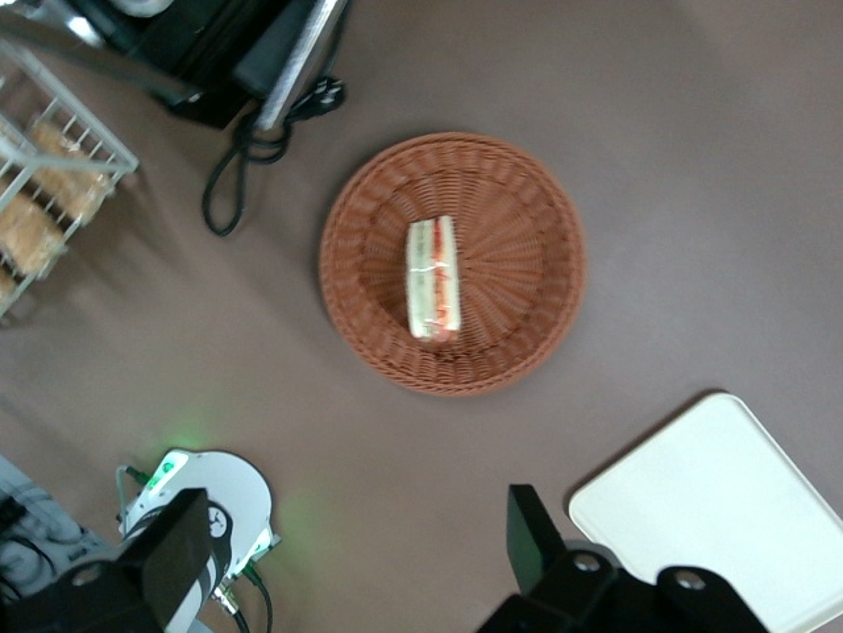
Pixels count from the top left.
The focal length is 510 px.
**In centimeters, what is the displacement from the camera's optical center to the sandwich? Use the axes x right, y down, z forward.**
(0.9, -4.8, 53.8)

